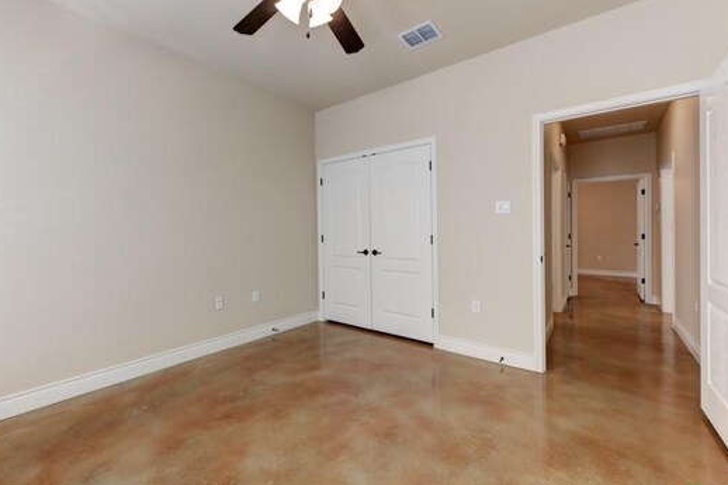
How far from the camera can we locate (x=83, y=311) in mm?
2756

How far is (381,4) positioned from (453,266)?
231 cm

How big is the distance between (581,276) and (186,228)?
342 inches

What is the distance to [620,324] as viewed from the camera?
438cm

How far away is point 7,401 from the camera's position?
243cm

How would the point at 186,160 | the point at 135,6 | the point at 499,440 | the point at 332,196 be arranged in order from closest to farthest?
the point at 499,440 → the point at 135,6 → the point at 186,160 → the point at 332,196

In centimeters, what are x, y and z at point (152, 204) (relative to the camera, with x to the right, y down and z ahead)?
(-188, -35, 313)

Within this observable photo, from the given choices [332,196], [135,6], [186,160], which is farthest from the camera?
[332,196]

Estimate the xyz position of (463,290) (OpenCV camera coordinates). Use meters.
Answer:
(0.96, 0.45, 3.43)

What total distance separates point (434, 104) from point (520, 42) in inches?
35.3

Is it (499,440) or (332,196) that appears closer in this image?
(499,440)

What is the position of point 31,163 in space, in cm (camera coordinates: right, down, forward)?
(-235, -56, 248)

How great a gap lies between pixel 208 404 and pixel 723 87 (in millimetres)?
3696

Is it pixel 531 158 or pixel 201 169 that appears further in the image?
pixel 201 169

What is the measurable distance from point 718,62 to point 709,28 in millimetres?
228

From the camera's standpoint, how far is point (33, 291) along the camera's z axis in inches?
99.0

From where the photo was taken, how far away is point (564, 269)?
5328 millimetres

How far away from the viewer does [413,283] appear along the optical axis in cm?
382

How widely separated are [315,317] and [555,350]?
279cm

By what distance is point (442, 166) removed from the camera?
11.5ft

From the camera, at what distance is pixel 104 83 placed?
281 cm

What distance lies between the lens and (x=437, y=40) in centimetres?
291
